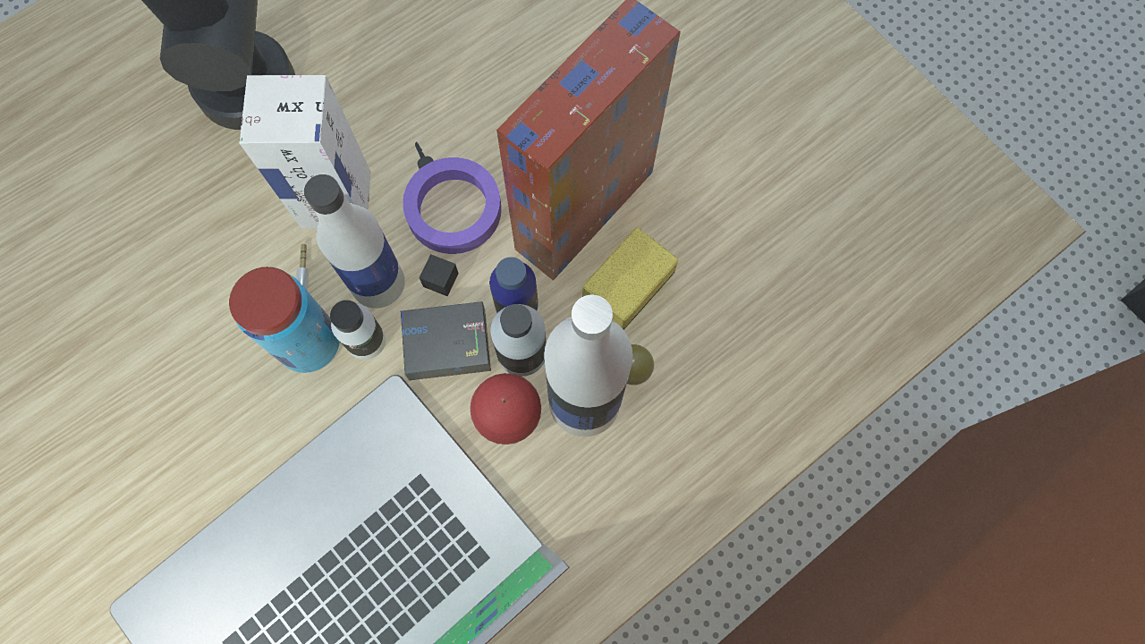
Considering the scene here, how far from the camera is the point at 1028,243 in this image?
0.98 metres

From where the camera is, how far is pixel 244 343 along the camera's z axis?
3.102 feet

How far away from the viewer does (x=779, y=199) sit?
1.00m

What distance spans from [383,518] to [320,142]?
1.220ft

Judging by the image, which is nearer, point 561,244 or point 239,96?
point 561,244

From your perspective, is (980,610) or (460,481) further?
(460,481)

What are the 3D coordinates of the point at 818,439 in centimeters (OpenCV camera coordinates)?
(25.8, 12.3, 91.8)

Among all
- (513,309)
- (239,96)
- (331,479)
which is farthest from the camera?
(239,96)

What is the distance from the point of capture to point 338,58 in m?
1.05

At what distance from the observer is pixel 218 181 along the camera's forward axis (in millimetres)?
1003

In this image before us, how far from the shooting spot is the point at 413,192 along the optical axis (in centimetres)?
97.4

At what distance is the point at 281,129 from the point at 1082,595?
28.99 inches

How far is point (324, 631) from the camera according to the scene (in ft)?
2.78

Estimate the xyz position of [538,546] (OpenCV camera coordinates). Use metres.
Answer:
(-0.033, 0.224, 0.872)

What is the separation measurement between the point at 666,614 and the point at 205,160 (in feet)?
3.23

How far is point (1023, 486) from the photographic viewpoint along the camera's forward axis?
918mm

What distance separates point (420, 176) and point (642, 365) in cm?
32.8
